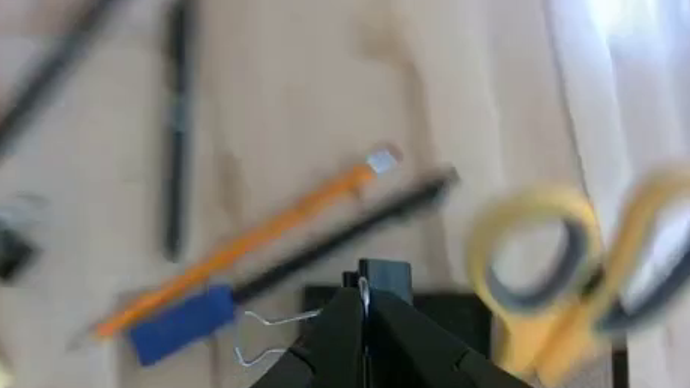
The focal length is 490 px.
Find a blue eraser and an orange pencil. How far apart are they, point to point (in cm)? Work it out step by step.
Blue eraser: at (190, 321), depth ≈ 23.3 cm
Orange pencil: at (381, 163), depth ≈ 26.6 cm
Gap in the image plane ≈ 12.4 cm
Depth gap = 26.6 - 23.3 = 3.3 cm
Total distance = √(gap in the image plane² + depth gap²) = √(12.4² + 3.3²) = 12.8 cm
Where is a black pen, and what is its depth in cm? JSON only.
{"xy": [184, 9], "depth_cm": 25.1}
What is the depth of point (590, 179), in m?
0.294
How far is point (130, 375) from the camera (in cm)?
22.5
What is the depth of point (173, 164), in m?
0.240
